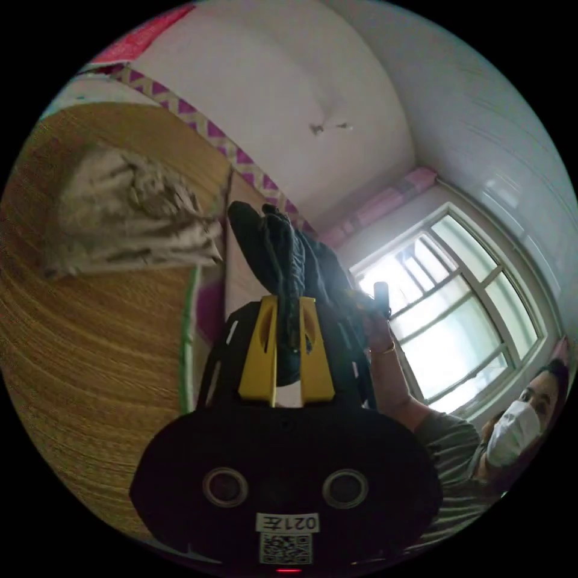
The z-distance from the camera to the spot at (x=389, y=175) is 6 ft.
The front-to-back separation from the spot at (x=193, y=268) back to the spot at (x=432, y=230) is 5 ft.
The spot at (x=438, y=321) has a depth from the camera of 5 ft.
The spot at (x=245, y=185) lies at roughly 5 ft from the camera.
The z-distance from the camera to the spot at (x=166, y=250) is 1 ft.
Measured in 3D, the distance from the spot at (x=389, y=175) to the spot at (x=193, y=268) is 9 ft.
